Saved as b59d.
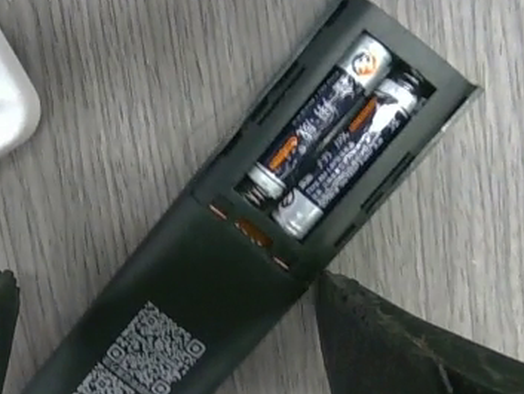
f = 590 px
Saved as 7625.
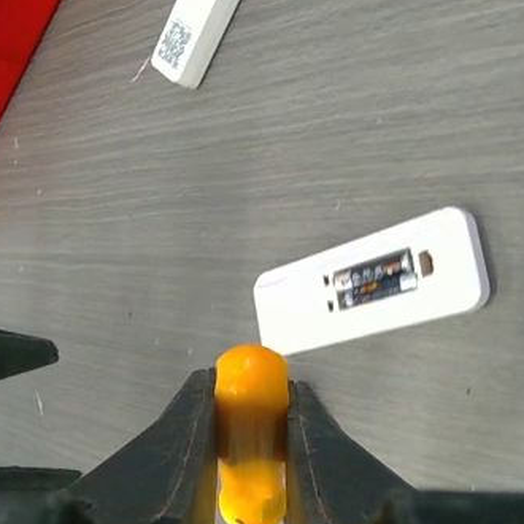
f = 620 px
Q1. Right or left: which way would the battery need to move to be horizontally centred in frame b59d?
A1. Left.

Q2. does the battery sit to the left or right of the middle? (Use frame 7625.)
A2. Right.

